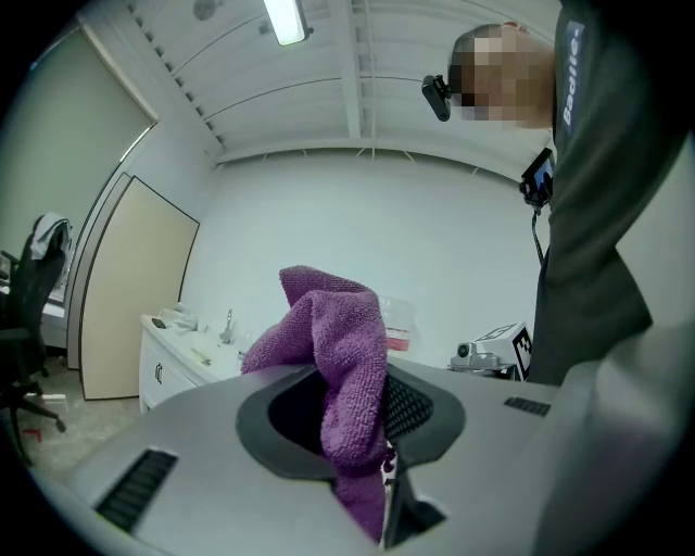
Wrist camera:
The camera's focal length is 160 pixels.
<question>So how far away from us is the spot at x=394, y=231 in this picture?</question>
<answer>118.1 centimeters</answer>
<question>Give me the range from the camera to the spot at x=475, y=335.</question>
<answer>92.0 centimeters</answer>
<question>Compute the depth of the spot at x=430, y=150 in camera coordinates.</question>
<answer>117.9 centimeters</answer>
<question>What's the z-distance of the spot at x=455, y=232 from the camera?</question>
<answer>113.0 centimeters</answer>
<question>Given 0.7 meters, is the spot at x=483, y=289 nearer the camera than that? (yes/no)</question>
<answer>no</answer>
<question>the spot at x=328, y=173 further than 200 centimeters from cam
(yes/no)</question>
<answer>no</answer>
